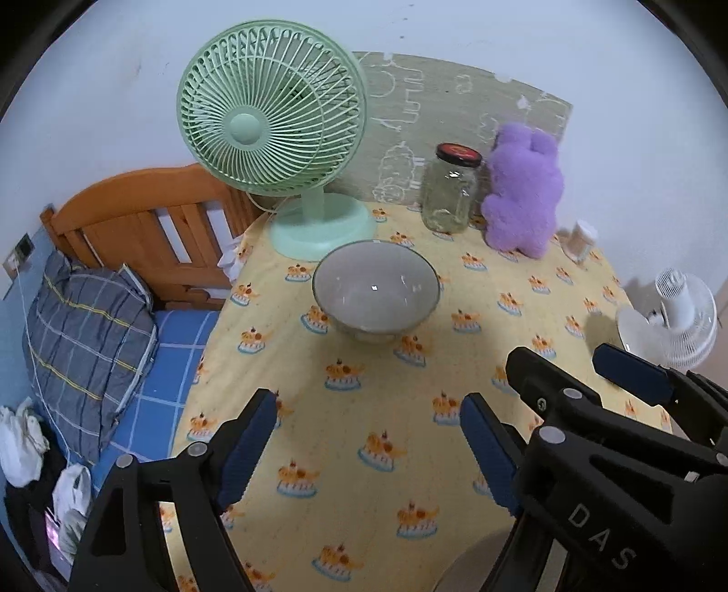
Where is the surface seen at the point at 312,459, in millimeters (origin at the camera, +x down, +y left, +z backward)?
(130, 50, -231)

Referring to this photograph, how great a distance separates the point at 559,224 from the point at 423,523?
58.9 cm

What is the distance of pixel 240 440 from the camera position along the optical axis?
7.7cm

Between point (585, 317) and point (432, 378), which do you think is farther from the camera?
point (585, 317)

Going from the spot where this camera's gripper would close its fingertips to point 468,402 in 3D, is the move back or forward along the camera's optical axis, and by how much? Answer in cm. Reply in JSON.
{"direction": "back", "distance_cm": 2.4}

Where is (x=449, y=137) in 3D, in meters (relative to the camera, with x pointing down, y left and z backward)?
(-0.299, -0.136, -0.379)

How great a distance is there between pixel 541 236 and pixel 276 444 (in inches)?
18.29

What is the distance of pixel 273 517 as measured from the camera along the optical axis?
0.194 metres

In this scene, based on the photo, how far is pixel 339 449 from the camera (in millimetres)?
239

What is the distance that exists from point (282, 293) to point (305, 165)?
165 millimetres

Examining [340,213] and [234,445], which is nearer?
[234,445]

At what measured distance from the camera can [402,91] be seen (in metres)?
0.326

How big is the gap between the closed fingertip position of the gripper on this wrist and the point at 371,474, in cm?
14.3

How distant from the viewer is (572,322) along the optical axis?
1.106 ft

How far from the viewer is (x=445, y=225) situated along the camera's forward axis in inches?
16.47

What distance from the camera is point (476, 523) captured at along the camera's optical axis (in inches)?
7.62

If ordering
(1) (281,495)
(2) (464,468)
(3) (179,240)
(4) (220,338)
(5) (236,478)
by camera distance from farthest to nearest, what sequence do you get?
(3) (179,240) → (4) (220,338) → (2) (464,468) → (1) (281,495) → (5) (236,478)

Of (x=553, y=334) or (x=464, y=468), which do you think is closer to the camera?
(x=464, y=468)

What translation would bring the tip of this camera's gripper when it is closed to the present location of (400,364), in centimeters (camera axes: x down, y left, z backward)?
(1.5, -3.5, -16.4)

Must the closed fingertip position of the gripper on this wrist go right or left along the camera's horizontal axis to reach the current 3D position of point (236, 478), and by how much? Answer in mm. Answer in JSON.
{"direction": "left", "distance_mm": 41}

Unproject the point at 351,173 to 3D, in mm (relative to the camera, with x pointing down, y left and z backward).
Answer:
(-259, 29, -454)

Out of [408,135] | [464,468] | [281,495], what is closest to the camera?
[281,495]

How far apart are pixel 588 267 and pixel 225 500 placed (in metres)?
0.617

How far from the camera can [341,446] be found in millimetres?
240

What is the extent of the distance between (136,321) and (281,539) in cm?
71.2

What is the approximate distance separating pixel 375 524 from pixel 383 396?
12.7 cm

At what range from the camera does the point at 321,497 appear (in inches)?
8.28
